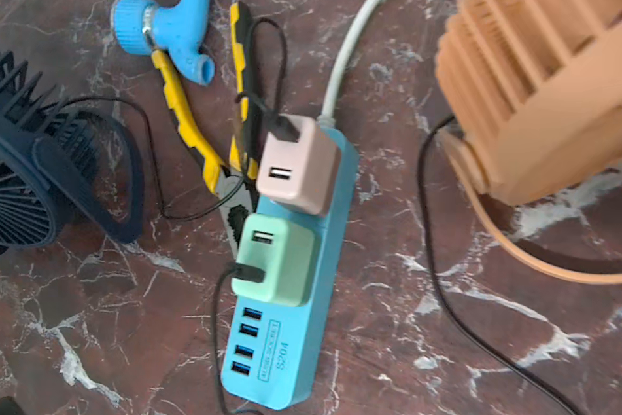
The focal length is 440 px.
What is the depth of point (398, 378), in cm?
26.4
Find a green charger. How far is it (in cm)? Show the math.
Position in the image: (275, 245)
Edges: (238, 253), (312, 268)
Size in pixels = √((312 - 238)² + (268 - 253)²) = 76 px
Physical size ≈ 4.1 cm
Depth = focal length · physical size / size in pixels = 440 · 4.1 / 76 = 23.7 cm
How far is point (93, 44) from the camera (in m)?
0.39
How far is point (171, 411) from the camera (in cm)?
31.4
